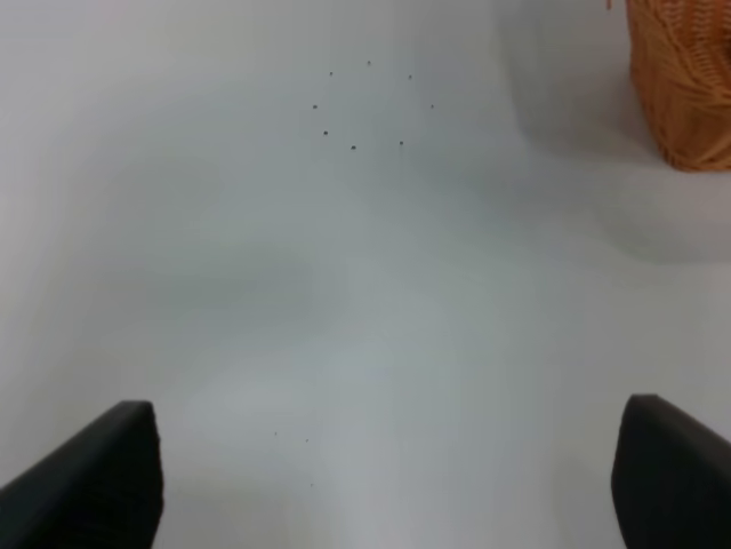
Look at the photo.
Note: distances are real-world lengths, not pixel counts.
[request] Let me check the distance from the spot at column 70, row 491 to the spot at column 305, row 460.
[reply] Around 28 cm
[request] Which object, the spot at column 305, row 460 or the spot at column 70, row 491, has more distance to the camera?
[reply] The spot at column 305, row 460
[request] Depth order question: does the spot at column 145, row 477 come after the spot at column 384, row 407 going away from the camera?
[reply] No
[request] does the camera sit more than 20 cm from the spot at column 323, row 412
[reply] Yes
